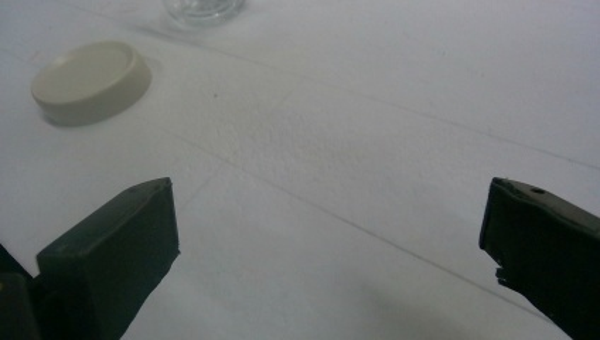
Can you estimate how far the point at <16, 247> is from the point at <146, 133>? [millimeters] 97mm
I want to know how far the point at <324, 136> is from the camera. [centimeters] 20cm
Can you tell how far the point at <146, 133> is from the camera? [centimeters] 22cm
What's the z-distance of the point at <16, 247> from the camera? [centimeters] 17cm
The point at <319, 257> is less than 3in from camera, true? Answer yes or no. no
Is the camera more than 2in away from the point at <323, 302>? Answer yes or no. yes
